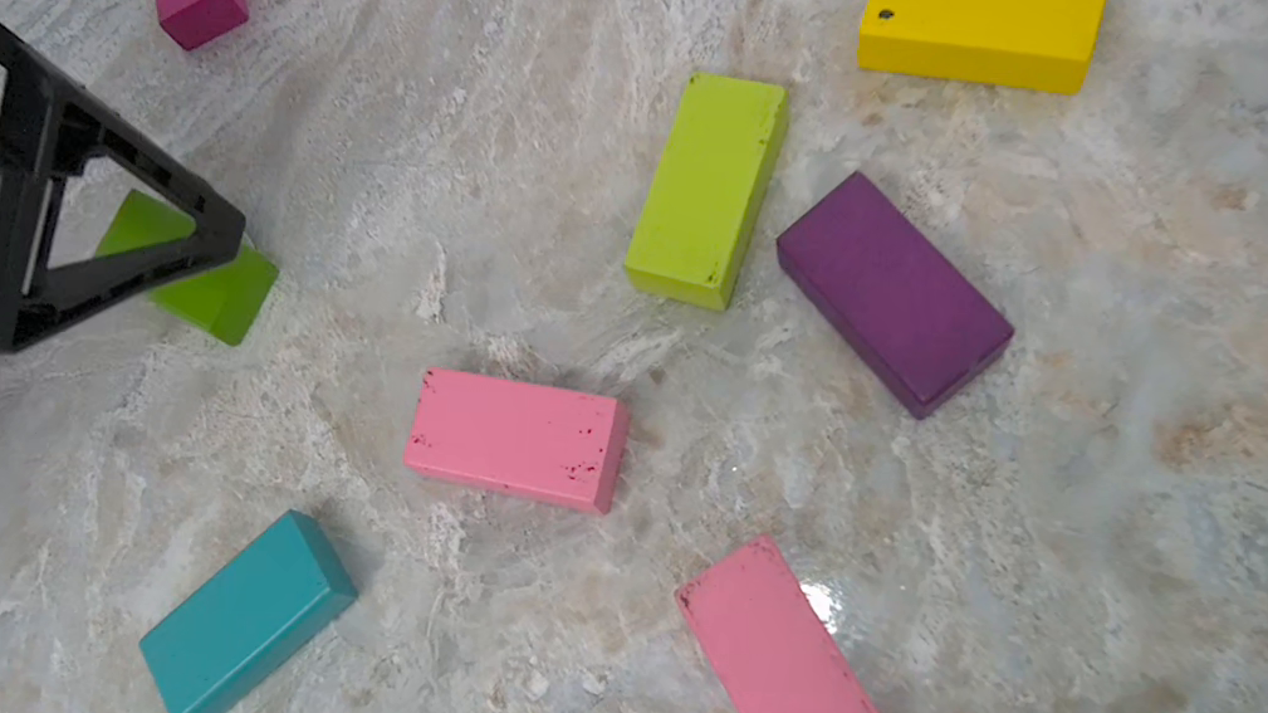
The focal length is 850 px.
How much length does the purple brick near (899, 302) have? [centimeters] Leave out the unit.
6.0
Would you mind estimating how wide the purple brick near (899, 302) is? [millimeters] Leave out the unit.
32
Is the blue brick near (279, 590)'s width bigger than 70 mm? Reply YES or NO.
NO
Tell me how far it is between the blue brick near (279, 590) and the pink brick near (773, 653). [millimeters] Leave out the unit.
142
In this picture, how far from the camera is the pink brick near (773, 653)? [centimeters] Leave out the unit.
20.8
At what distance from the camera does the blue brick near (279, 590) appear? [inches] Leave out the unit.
9.7
